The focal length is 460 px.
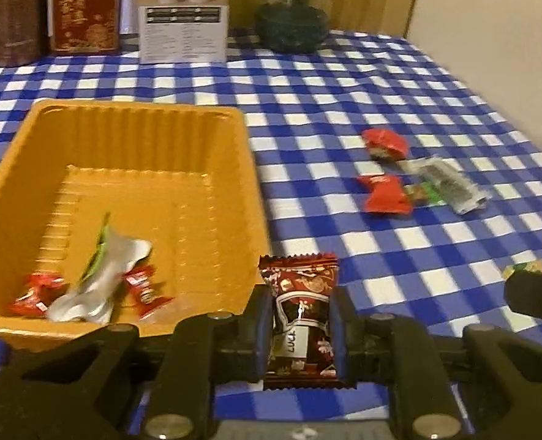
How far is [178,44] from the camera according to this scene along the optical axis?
25.03 inches

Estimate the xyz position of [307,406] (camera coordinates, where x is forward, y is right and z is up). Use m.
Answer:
(0.280, 0.022, -0.122)

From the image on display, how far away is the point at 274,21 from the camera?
0.687 m

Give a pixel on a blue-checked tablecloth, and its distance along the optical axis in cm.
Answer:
(376,91), 64.9 cm

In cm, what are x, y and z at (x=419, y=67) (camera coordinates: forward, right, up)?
(75.5, 26.4, 27.2)

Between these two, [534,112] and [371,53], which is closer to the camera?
[534,112]

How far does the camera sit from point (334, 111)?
588 mm

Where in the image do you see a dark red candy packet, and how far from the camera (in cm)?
(302, 324), 14.5 cm

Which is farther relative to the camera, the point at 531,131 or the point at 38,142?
the point at 531,131

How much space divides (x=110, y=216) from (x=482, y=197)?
0.370 m

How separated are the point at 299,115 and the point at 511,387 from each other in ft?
1.735

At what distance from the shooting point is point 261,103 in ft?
1.920

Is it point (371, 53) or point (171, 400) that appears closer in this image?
point (171, 400)

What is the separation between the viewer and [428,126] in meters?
0.590

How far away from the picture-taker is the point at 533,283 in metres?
0.166

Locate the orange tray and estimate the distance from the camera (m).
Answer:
[131, 139], 0.435 m

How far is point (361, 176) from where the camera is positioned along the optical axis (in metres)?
0.471

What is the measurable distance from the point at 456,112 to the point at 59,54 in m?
0.623

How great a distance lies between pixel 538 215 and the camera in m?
0.460

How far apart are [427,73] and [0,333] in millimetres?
744
